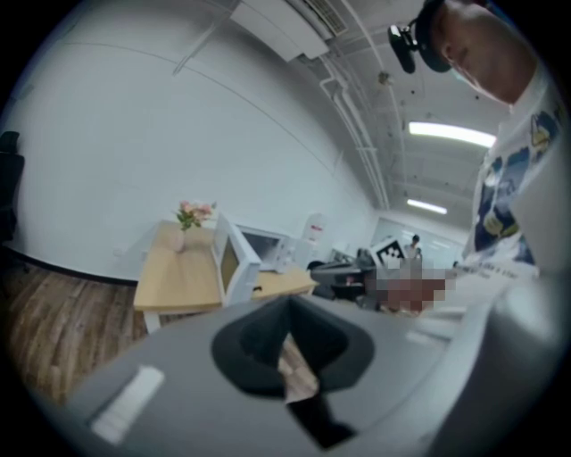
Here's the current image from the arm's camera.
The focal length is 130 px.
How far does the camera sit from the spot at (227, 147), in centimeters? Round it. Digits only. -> 112
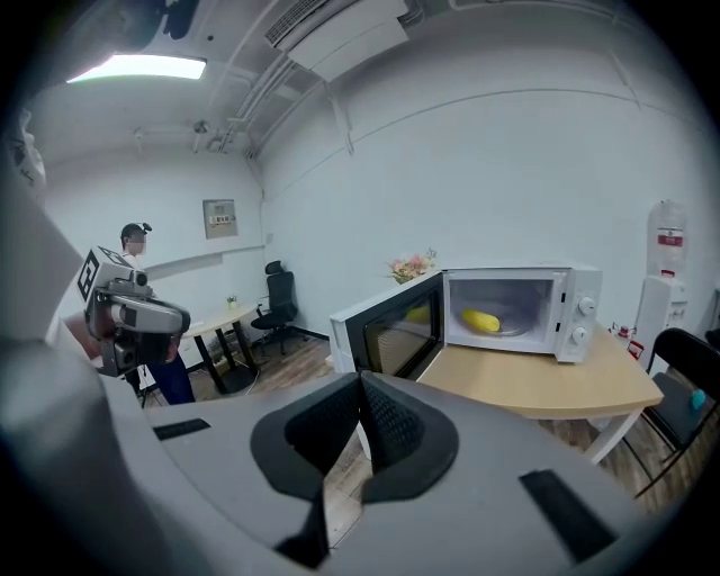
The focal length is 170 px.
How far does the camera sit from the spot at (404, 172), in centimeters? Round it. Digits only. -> 114
